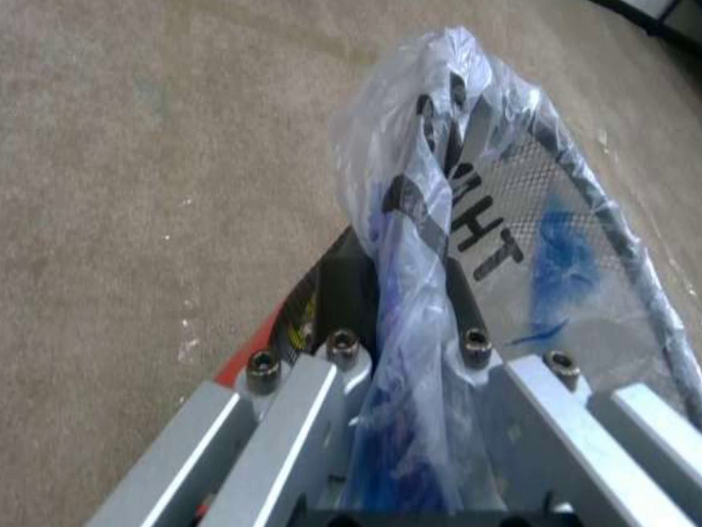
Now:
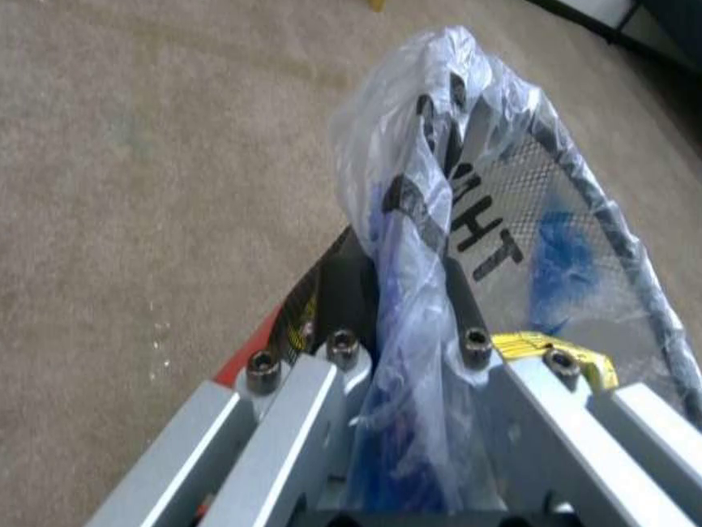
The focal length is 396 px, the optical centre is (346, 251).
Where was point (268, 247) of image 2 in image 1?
[300, 228]
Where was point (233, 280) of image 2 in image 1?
[264, 260]
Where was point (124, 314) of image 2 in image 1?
[154, 289]
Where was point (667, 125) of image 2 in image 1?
out of view
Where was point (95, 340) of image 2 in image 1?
[124, 314]
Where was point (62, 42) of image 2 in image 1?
[95, 5]
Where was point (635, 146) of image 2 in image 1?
[676, 144]
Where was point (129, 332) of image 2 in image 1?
[159, 308]
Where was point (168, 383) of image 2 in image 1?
[197, 363]
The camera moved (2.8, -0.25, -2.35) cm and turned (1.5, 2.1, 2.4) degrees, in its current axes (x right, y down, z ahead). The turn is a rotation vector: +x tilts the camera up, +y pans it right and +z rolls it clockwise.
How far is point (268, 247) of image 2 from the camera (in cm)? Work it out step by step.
Match in image 1: (300, 228)
Lens distortion: small
With the camera's turn undone = (300, 228) rotated by (-1.5, -2.1, -2.4) degrees = (285, 241)
Parallax in x = 285 - 268 = 17 px
Pixels from centre = 285 - 346 = -61 px
Depth = (focal length * move right - pixels from centre * move ahead) / parallax = (396 * 2.8 - (-61) * (-2.35)) / 17 = (1108.8 - 143.35) / 17 = 965.45 / 17 = 56.8 cm
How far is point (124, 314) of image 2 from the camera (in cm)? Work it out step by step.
Match in image 1: (154, 289)
Lens distortion: small, but non-square pixels can throw off triangulation
Estimated depth ~ 44.8 cm
